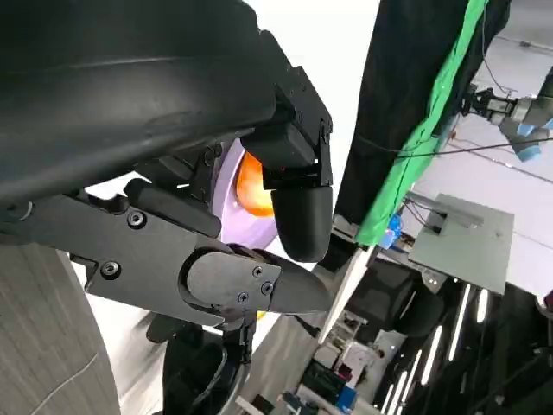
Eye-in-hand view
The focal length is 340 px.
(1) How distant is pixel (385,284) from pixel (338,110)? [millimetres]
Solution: 1772 millimeters
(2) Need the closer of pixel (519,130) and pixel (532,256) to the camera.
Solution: pixel (519,130)
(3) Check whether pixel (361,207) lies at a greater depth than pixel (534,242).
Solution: no
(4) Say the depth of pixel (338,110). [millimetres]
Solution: 541 millimeters
